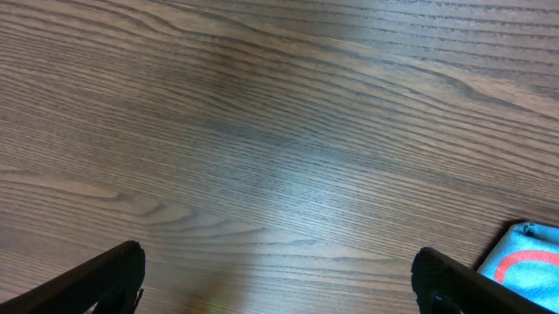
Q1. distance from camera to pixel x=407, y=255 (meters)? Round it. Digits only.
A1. 0.25

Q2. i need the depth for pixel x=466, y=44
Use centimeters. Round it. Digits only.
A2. 17

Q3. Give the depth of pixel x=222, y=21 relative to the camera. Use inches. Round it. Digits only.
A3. 7

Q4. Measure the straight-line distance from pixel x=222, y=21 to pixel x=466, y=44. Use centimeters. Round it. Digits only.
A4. 15

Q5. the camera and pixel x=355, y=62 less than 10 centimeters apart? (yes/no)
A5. no

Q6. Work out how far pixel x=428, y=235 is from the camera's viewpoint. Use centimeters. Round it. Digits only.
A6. 24

